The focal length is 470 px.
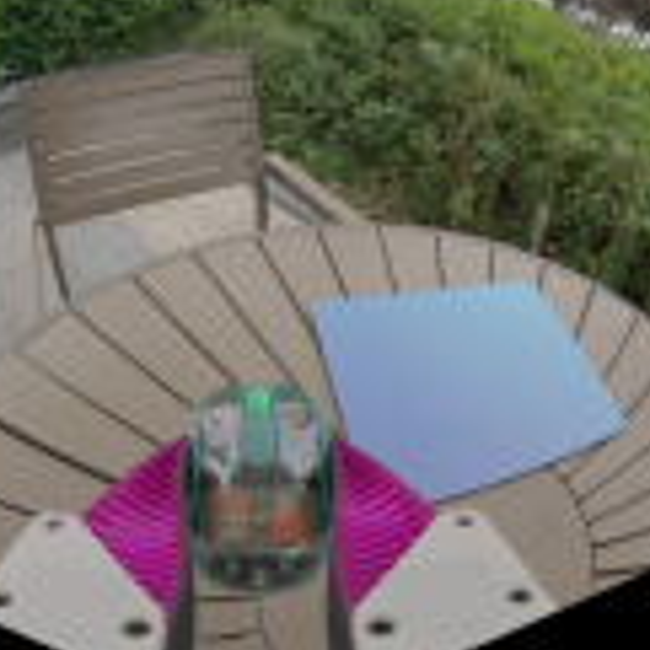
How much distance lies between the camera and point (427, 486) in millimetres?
318

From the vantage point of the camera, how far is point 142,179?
848 mm

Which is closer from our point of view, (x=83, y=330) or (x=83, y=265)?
(x=83, y=330)

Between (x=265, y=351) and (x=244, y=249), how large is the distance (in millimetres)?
150

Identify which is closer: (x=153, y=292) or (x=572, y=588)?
(x=572, y=588)

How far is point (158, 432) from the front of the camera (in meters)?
0.329

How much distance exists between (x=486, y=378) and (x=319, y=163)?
193.3 centimetres

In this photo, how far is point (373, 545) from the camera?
0.096m

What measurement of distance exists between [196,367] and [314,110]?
6.716 ft

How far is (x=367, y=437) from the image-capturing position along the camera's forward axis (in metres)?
0.344

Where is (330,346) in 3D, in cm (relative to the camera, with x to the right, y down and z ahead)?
(0.5, 1.9, 40.7)

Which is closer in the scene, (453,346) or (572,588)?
(572,588)

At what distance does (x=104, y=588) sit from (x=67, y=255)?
6.166 ft

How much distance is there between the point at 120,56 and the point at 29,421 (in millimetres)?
3180

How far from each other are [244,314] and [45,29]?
2.994 m

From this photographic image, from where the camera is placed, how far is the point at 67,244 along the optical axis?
1.692m

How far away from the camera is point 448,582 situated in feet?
0.266

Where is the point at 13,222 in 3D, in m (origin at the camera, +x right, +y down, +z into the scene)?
(-1.403, -0.433, 1.757)

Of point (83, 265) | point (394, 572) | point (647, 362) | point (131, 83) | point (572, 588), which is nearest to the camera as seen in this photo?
point (394, 572)

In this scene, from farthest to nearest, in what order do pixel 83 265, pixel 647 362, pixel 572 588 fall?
pixel 83 265 → pixel 647 362 → pixel 572 588

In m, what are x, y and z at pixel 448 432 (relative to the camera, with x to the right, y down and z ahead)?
(0.098, 0.085, 0.354)

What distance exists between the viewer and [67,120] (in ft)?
2.356

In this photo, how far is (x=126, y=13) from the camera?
2.416 m
